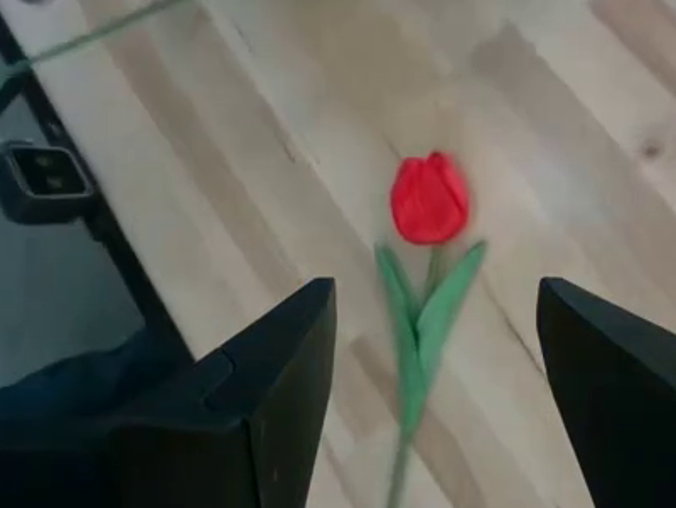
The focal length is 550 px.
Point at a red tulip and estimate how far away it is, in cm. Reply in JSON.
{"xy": [429, 196], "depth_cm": 27.2}
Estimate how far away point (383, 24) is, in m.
0.303
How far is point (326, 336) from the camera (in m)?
0.091
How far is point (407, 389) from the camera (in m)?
0.298
